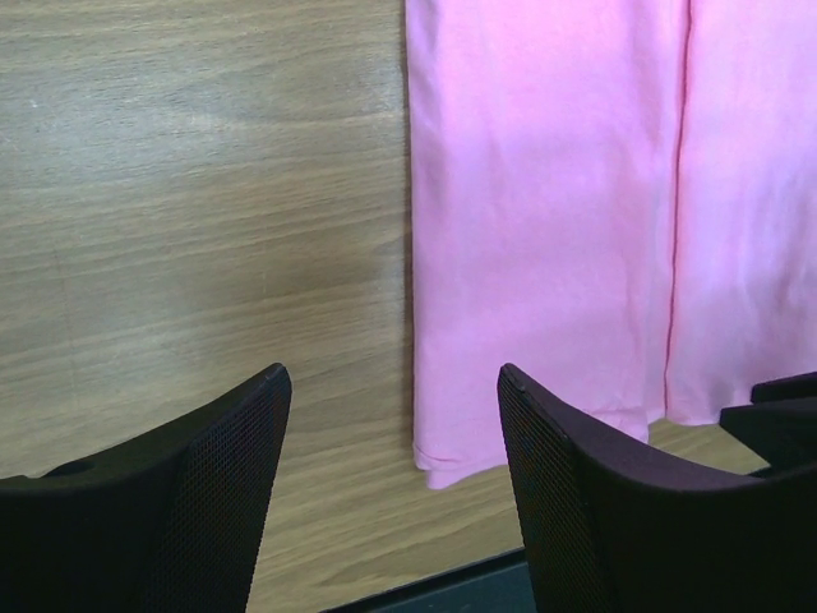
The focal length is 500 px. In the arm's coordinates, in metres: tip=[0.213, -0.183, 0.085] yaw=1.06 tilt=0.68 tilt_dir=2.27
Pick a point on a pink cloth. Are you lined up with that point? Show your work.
Pink cloth: at (614, 181)
Spot straight below the gripper: (351, 316)
Gap right in the picture ≈ 0.125 m
Gap up in the picture ≈ 0.057 m
Picture right, in the arm's axes = (cos(yaw), sin(yaw)) = (cos(1.06), sin(1.06)) = (0.489, 0.872)
Picture up, in the arm's axes = (-sin(yaw), cos(yaw)) = (-0.872, 0.489)
Move = gap right * picture right + gap up * picture up = 0.125 * (0.489, 0.872) + 0.057 * (-0.872, 0.489) = (0.011, 0.137) m
New position = tip + move = (0.213, -0.183) + (0.011, 0.137) = (0.224, -0.046) m
Distance to move = sqrt(0.011^2 + 0.137^2) = 0.137 m
Lined up (within 0.02 m)? 0.137 >= 0.02, so no
